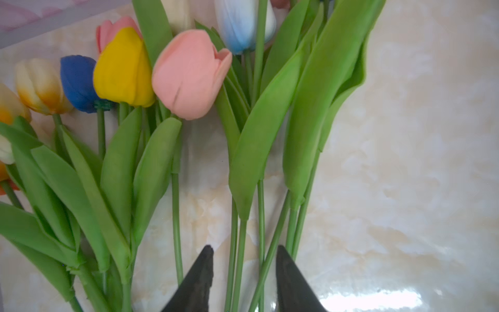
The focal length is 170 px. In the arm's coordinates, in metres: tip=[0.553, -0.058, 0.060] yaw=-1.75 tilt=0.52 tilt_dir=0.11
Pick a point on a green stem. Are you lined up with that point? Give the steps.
Green stem: at (266, 268)
Spot straight below the gripper: (250, 223)
Error right in the image ≈ 0.012 m
Error up in the image ≈ -0.028 m
Image right, in the arm's axes = (cos(yaw), sin(yaw)) = (cos(-1.75), sin(-1.75)) = (-0.178, -0.984)
Image up, in the arm's axes = (-sin(yaw), cos(yaw)) = (0.984, -0.178)
Move = error right · image right + error up · image up = 0.012 · (-0.178, -0.984) + (-0.028) · (0.984, -0.178) = (-0.030, -0.007) m
New position = tip + move = (0.553, -0.058) + (-0.030, -0.007) = (0.523, -0.065) m
Length of the move = √((-0.030)² + (-0.007)²) = 0.031 m
Lined up (within 0.02 m)? 0.031 ≥ 0.02, so no
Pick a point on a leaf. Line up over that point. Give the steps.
Leaf: at (155, 165)
Spot straight below the gripper: (250, 223)
Error right in the image ≈ -0.054 m
Error up in the image ≈ 0.046 m
Image right, in the arm's axes = (cos(yaw), sin(yaw)) = (cos(-1.75), sin(-1.75)) = (-0.178, -0.984)
Image up, in the arm's axes = (-sin(yaw), cos(yaw)) = (0.984, -0.178)
Move = error right · image right + error up · image up = -0.054 · (-0.178, -0.984) + 0.046 · (0.984, -0.178) = (0.055, 0.045) m
New position = tip + move = (0.553, -0.058) + (0.055, 0.045) = (0.608, -0.013) m
Length of the move = √(0.055² + 0.045²) = 0.071 m
Lined up before the move (within 0.02 m)? 0.071 ≥ 0.02, so no
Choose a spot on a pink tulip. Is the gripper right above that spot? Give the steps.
Pink tulip: at (191, 68)
Spot straight below the gripper: (250, 223)
Error right in the image ≈ -0.024 m
Error up in the image ≈ 0.092 m
Image right, in the arm's axes = (cos(yaw), sin(yaw)) = (cos(-1.75), sin(-1.75)) = (-0.178, -0.984)
Image up, in the arm's axes = (-sin(yaw), cos(yaw)) = (0.984, -0.178)
Move = error right · image right + error up · image up = -0.024 · (-0.178, -0.984) + 0.092 · (0.984, -0.178) = (0.095, 0.007) m
New position = tip + move = (0.553, -0.058) + (0.095, 0.007) = (0.648, -0.051) m
Length of the move = √(0.095² + 0.007²) = 0.095 m
Lined up (within 0.02 m)? 0.095 ≥ 0.02, so no
